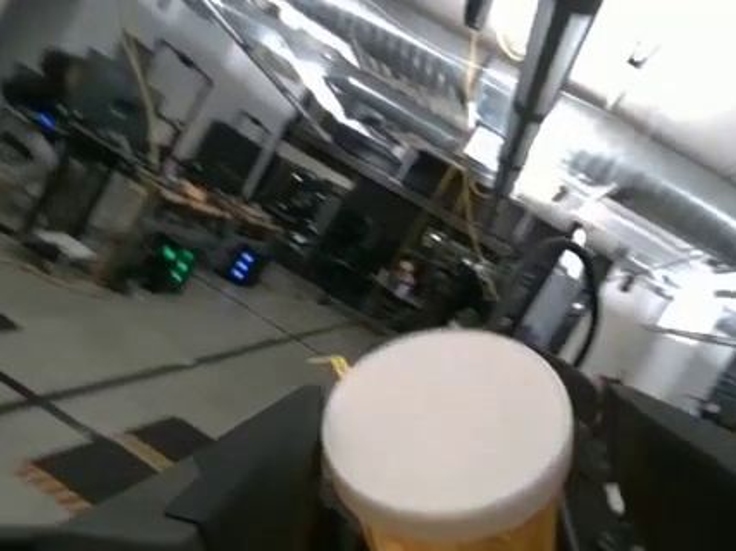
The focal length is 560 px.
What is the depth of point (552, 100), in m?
2.75
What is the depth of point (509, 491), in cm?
8.3
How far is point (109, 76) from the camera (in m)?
3.63
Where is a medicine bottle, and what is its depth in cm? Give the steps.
Position in the image: (452, 451)
Edges: (324, 474), (566, 474)
Apparent span = 566 - 324 = 242 px
Actual span ≈ 3.9 cm
Depth = focal length · actual span / apparent span = 560 · 3.9 / 242 = 9.0 cm
